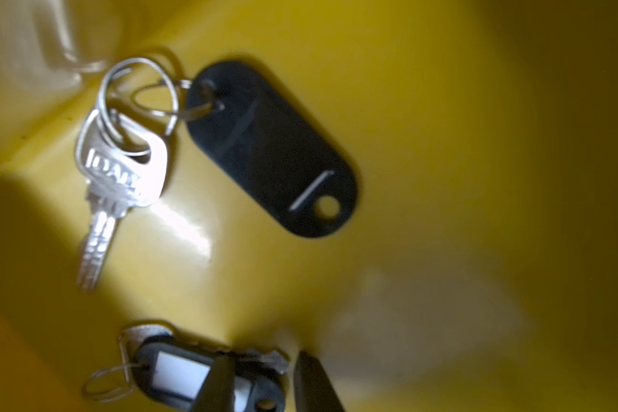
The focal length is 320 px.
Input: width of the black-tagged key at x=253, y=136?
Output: 2.2cm
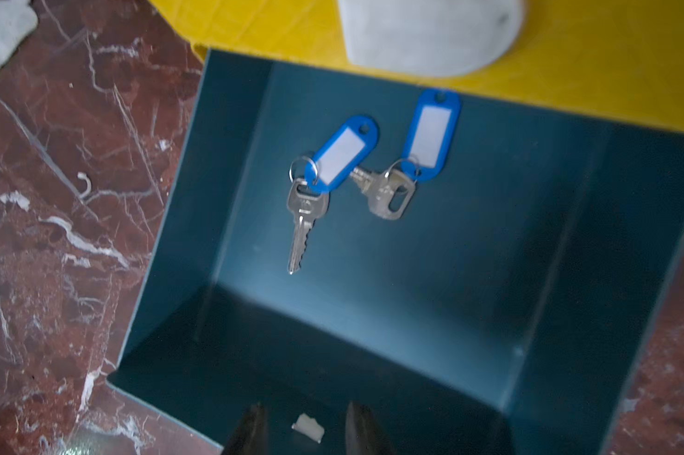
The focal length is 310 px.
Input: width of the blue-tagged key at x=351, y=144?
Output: 2.2cm
